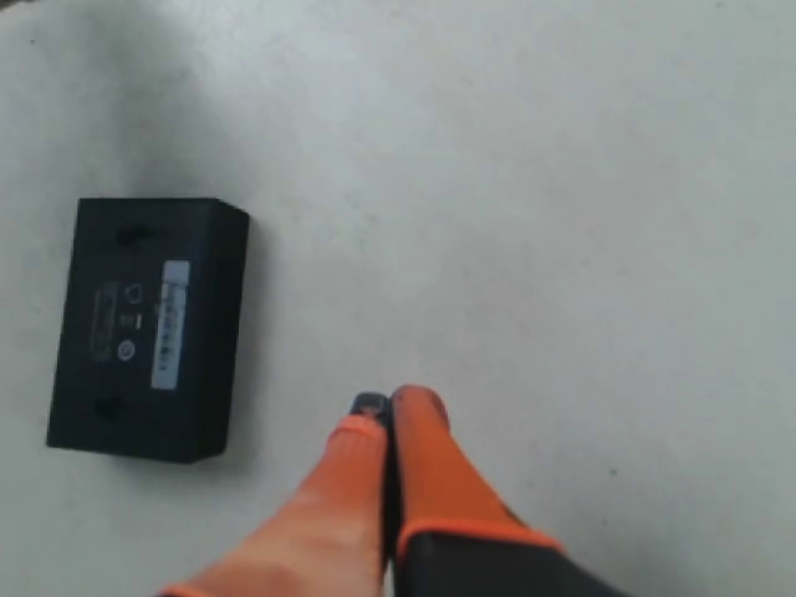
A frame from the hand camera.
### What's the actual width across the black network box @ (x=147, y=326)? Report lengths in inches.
2.3in.

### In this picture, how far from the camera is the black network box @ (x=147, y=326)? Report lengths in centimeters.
19.5cm.

